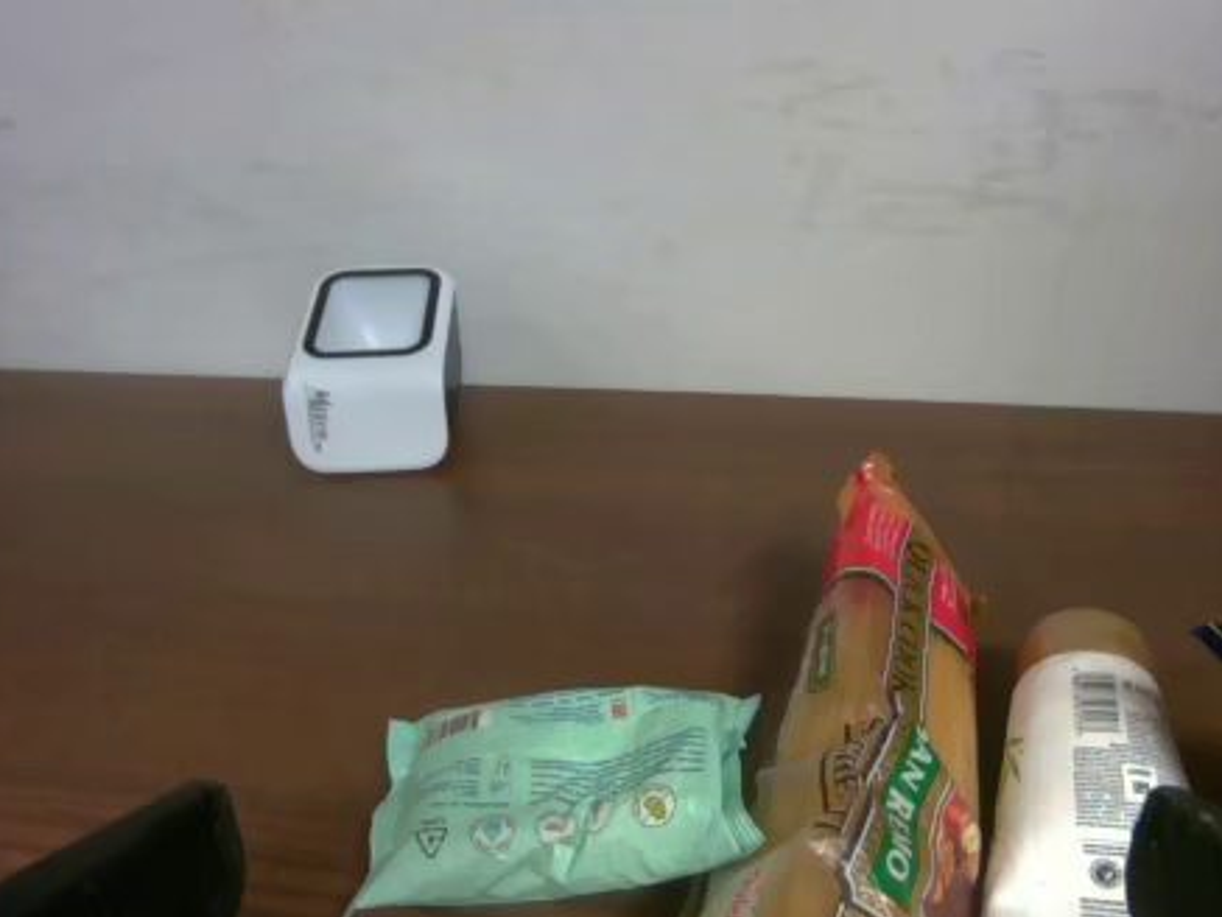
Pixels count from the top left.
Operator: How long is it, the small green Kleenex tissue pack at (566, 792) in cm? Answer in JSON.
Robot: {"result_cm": 11.5}
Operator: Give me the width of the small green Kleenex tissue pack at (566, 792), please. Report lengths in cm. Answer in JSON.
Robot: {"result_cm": 6.6}
